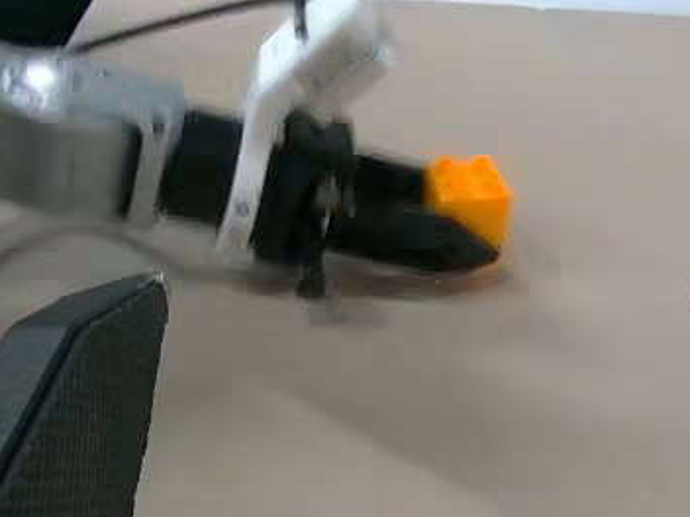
The spot at (465, 445) has a depth from the camera of 265 mm.
Along the camera's viewing axis, the spot at (510, 467) is 258 mm out.
Measured point to point, the spot at (0, 279) and the spot at (242, 343) are 106 mm apart.
From the look of it, the spot at (293, 96) is 275 mm from the camera.
Straight-line distance, the spot at (465, 388) to the spot at (463, 453): 32 mm.
The z-distance from the camera to the spot at (463, 453) is 262 mm.
The spot at (465, 445) and the spot at (293, 96) sit about 135 mm from each other.
